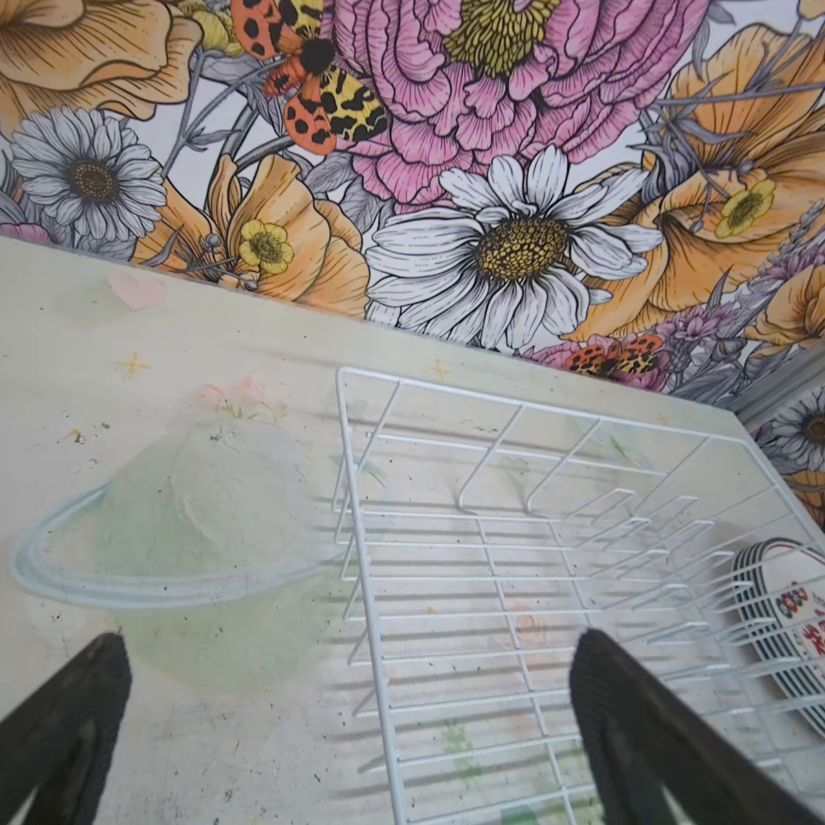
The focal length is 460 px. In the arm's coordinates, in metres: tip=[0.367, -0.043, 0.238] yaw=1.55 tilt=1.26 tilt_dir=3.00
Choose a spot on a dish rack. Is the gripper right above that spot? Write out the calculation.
Dish rack: pixel (531, 522)
Spot straight below the gripper: (201, 799)
Offset right in the image ~ 0.272 m
Offset up in the image ~ 0.203 m
Image right, in the arm's axes = (cos(yaw), sin(yaw)) = (cos(1.55), sin(1.55)) = (0.021, 1.000)
Image up, in the arm's axes = (-sin(yaw), cos(yaw)) = (-1.000, 0.021)
Move = offset right * image right + offset up * image up = 0.272 * (0.021, 1.000) + 0.203 * (-1.000, 0.021) = (-0.197, 0.276) m
Goal = tip + move = (0.367, -0.043) + (-0.197, 0.276) = (0.170, 0.233) m
Length of the move = sqrt((-0.197)**2 + 0.276**2) = 0.339 m
Lined up (within 0.02 m)? 0.339 >= 0.02, so no
